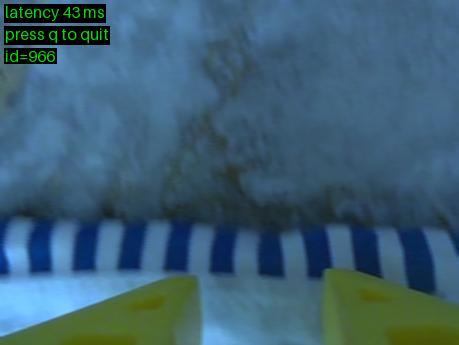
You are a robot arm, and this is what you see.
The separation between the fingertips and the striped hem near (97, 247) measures 35 mm.
